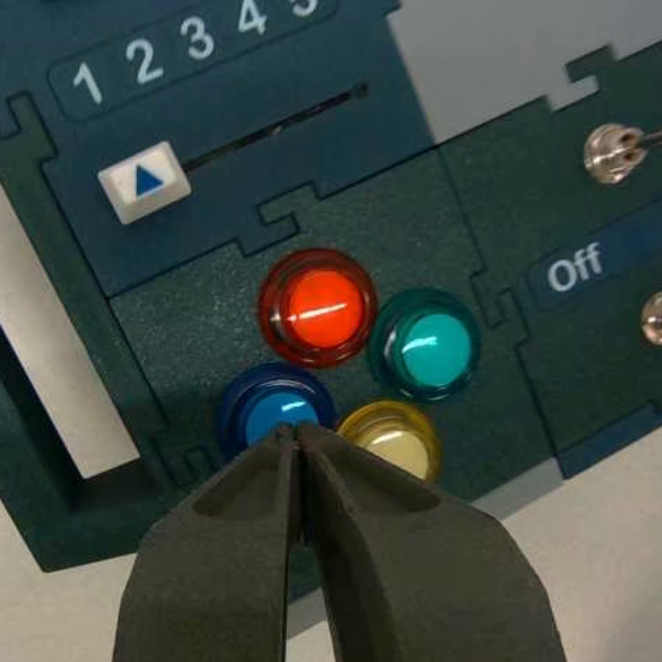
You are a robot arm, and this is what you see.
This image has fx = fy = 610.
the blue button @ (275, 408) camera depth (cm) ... 16
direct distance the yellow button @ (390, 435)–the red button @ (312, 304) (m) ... 0.04
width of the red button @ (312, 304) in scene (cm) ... 3
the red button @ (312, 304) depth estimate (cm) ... 16
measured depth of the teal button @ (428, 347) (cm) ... 17
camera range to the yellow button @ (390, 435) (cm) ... 17
